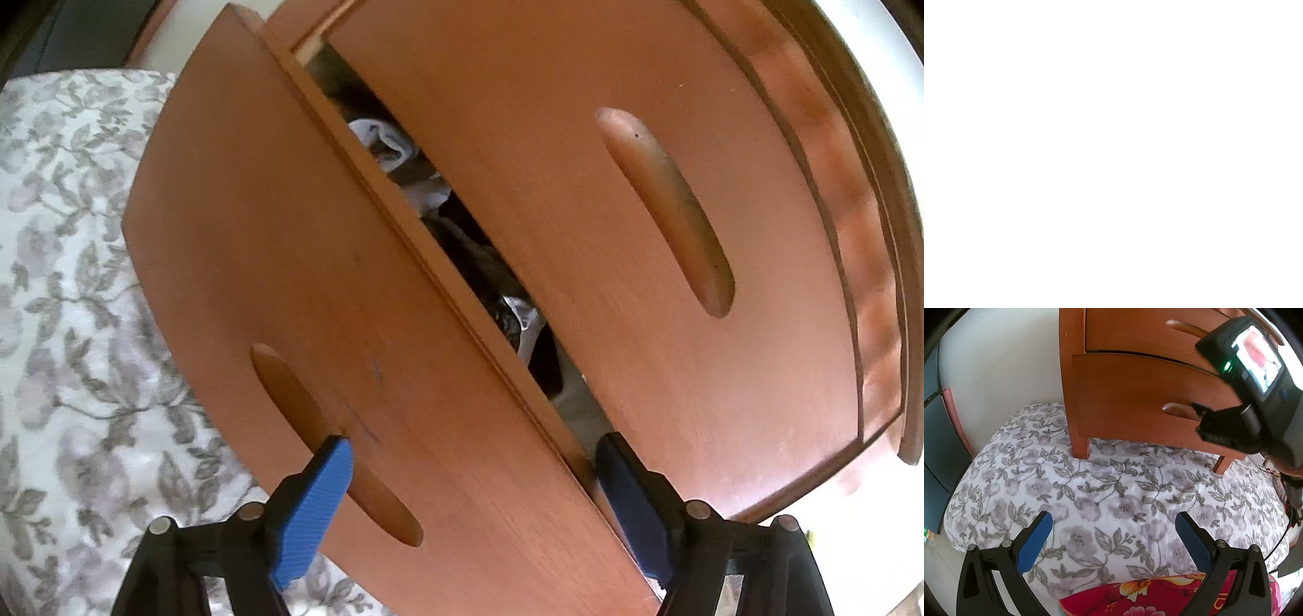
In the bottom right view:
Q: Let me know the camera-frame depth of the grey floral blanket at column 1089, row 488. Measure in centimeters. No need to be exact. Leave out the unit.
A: 33
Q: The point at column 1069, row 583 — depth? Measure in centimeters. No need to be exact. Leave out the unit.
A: 19
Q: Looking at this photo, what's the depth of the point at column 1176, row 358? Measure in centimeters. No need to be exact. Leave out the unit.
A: 18
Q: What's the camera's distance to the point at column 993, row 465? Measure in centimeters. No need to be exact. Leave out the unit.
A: 35
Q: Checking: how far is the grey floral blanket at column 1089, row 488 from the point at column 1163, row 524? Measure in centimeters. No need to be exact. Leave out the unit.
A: 18
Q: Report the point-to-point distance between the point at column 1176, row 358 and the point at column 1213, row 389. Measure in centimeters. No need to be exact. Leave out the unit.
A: 9
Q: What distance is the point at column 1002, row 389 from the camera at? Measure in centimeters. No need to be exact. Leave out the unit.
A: 56
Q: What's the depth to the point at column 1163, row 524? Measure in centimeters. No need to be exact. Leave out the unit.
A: 28
